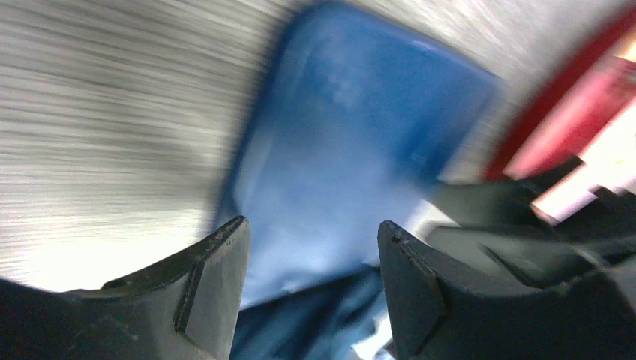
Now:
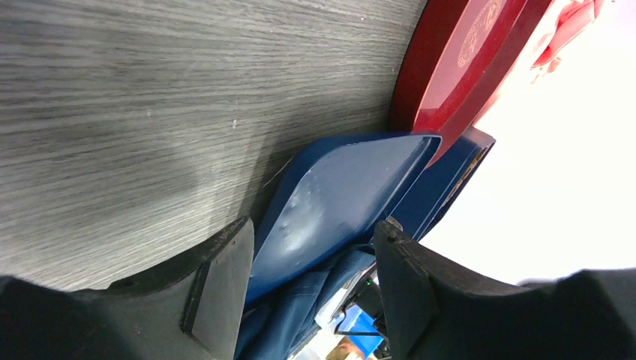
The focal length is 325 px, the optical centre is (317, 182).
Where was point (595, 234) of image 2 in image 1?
out of view
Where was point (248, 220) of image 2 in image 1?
on the gripper
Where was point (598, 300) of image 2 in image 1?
on the gripper
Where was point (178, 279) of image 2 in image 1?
on the gripper
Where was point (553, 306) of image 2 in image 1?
on the gripper
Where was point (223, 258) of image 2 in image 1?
on the gripper
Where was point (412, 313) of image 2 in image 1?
on the gripper
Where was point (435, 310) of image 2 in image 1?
on the gripper
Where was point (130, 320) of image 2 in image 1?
on the gripper
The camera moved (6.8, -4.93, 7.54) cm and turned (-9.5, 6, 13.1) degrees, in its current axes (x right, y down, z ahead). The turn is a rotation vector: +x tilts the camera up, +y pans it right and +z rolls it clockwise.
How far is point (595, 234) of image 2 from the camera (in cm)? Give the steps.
In image 1: out of view, so can't triangulate
Estimated depth ≈ 68.0 cm
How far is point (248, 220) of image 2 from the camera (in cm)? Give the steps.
In image 1: it moves with the camera, so can't triangulate
Estimated depth ≈ 13.6 cm
